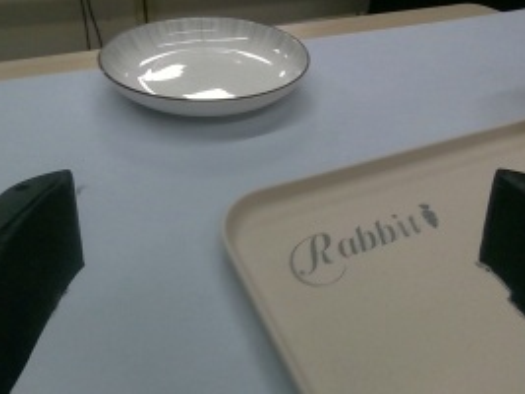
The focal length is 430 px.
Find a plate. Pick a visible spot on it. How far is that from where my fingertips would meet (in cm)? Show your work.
Where the fingertips would meet: pixel (272, 186), depth ≈ 11.4 cm
Plate: pixel (205, 64), depth ≈ 41.2 cm
Forward = object depth − fingertip depth = 41.2 − 11.4 = 29.8 cm
Right of the fingertips ≈ -3.9 cm
Down from the fingertips ≈ -9.8 cm
Distance = √(forward² + right² + down²) = √(29.8² + (-3.9)² + (-9.8)²) = 31.6 cm
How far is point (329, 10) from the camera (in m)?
1.736
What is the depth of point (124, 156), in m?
0.302
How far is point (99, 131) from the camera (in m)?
0.328
